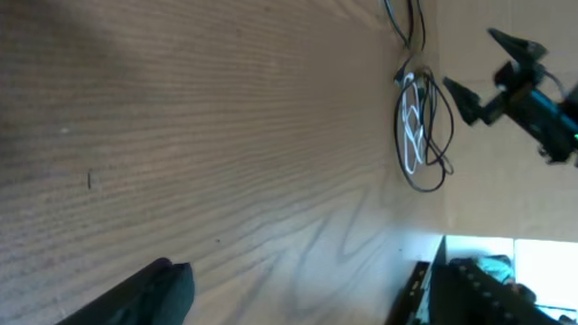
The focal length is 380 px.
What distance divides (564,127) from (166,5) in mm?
545

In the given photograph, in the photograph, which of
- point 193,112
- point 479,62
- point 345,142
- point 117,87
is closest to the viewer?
point 117,87

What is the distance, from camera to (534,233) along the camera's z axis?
0.882 m

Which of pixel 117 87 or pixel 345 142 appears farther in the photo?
pixel 345 142

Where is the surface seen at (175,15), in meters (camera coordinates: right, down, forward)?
(-0.053, -0.070, 0.179)

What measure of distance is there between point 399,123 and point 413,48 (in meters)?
0.176

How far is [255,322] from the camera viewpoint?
0.235m

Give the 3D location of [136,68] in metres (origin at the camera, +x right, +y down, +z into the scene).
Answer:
(-0.064, -0.040, 0.161)

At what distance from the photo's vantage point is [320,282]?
316 mm

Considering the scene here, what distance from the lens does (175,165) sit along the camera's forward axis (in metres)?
0.180

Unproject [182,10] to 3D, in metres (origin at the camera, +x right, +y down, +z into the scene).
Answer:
(-0.051, -0.074, 0.182)

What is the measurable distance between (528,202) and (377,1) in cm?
69.0

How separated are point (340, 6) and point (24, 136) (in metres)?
0.304

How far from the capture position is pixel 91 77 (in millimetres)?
144

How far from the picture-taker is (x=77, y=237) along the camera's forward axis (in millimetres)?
141

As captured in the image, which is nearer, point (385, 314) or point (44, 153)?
point (44, 153)

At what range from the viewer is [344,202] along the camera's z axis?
36.3 centimetres

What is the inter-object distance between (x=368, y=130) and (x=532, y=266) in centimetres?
261.7

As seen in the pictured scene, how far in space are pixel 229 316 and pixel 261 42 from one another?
16.6cm

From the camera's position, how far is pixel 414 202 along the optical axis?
2.099ft

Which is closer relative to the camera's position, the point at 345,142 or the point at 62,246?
the point at 62,246

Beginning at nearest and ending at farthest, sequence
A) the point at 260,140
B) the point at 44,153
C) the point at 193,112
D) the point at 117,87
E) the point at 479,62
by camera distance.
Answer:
the point at 44,153 → the point at 117,87 → the point at 193,112 → the point at 260,140 → the point at 479,62

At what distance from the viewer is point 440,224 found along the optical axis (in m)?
0.885
